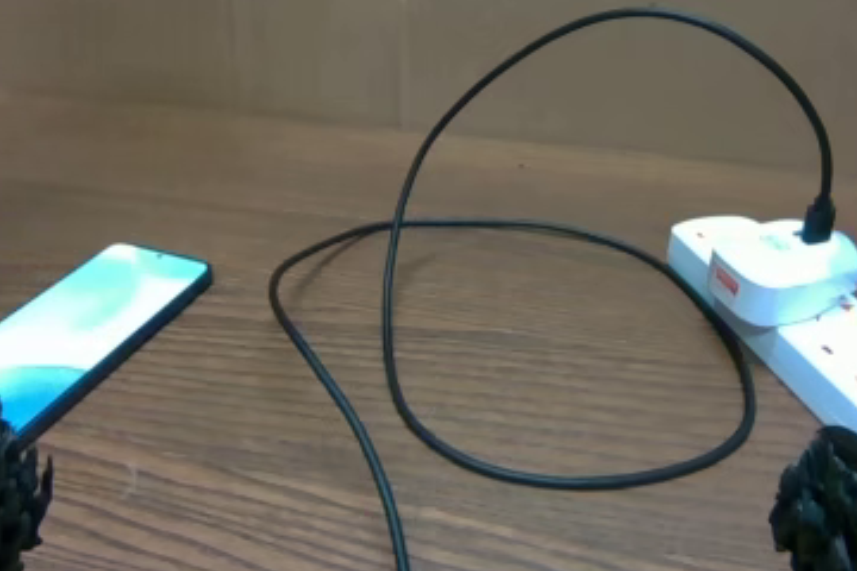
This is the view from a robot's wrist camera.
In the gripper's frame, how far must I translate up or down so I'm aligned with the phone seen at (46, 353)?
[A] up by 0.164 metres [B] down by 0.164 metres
B

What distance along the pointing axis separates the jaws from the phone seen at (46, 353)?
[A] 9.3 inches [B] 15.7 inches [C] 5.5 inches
A

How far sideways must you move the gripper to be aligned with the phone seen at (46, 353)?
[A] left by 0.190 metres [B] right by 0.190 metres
A

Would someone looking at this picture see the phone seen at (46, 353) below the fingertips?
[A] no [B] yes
A

